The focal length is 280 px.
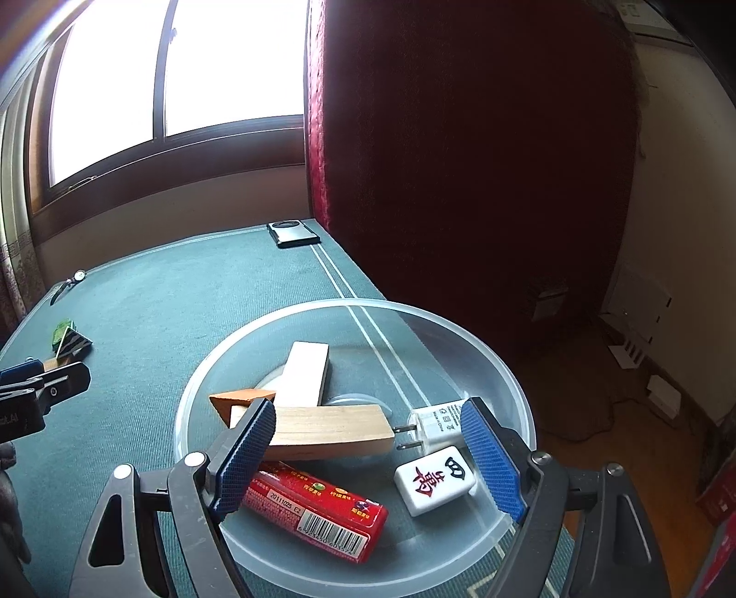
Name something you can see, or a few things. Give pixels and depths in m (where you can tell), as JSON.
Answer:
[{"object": "tile", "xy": [435, 479], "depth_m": 0.136}, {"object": "clear bowl", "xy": [515, 391]}]

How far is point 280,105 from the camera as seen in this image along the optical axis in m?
0.677

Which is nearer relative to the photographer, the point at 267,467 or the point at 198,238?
the point at 267,467

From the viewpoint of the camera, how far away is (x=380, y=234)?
59.3 centimetres

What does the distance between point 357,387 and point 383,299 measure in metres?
0.140

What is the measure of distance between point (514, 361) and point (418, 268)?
718mm

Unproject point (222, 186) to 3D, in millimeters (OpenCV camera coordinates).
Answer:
(-400, -374, 634)

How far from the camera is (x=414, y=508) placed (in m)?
0.124

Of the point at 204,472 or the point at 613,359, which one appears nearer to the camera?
the point at 204,472

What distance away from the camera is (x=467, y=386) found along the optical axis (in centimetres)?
21.4

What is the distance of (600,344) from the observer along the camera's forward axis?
4.414ft

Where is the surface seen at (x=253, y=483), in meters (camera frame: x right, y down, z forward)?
(-0.059, 0.080, 0.118)

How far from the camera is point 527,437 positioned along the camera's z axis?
14.2cm

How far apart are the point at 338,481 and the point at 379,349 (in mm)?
129

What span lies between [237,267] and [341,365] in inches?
10.41

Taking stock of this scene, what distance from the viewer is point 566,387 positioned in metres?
1.081

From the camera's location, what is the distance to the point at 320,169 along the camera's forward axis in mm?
520

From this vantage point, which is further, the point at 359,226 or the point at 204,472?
the point at 359,226
